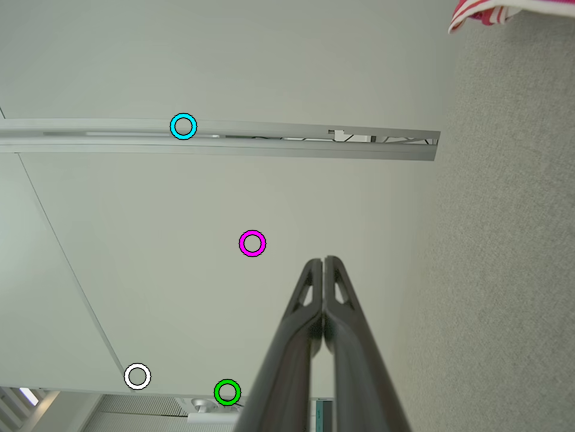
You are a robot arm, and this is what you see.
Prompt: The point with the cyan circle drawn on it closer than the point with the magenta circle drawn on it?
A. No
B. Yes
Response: B

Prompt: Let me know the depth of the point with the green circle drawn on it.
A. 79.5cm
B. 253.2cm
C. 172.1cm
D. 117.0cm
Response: D

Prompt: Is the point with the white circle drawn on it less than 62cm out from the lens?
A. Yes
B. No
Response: B

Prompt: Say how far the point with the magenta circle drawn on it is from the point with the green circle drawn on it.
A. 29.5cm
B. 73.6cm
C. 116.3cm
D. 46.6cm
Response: B

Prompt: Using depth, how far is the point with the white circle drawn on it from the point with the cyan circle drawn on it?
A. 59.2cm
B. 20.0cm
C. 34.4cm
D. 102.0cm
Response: D

